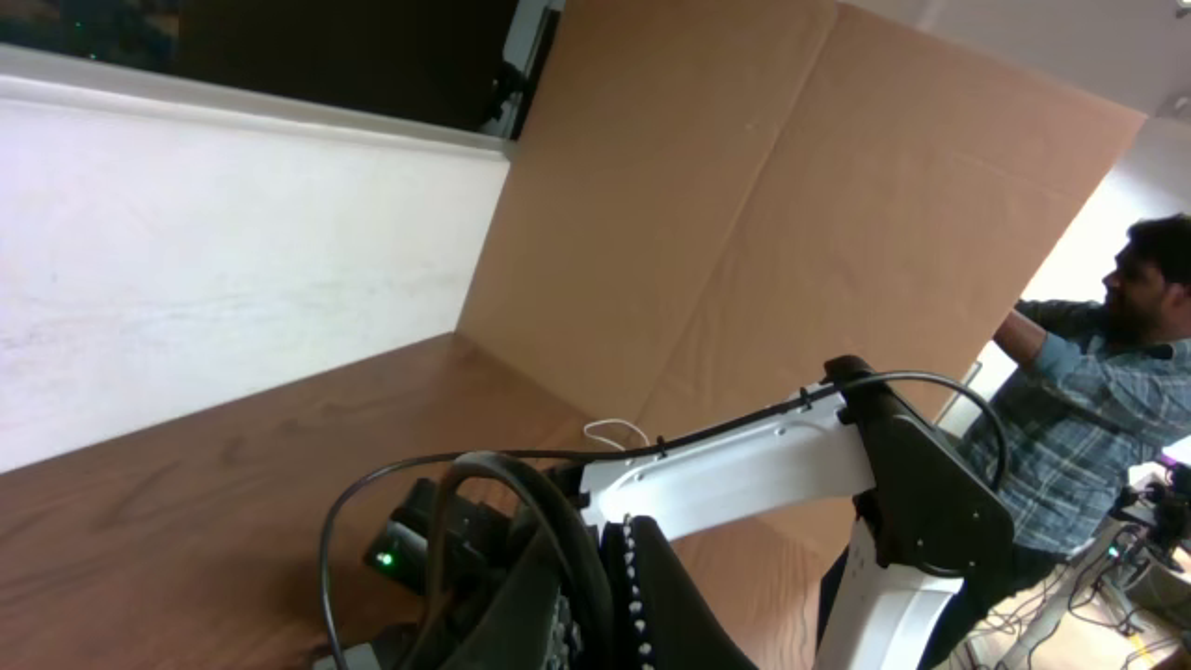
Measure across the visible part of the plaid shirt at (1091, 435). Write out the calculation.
Physical span: about 48.4 cm
Opposite edges: (1091, 304), (1091, 533)
Apparent span = 533 - 304 = 229 px
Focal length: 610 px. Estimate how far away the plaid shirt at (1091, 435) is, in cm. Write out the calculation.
Depth = focal length * physical span / apparent span = 610 * 48.4 / 229 = 128.9 cm
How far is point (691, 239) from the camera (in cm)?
100.0
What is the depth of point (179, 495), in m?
0.624
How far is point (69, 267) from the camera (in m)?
0.531
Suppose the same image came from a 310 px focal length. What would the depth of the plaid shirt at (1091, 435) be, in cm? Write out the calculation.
Depth = focal length * physical span / apparent span = 310 * 48.4 / 229 = 65.5 cm
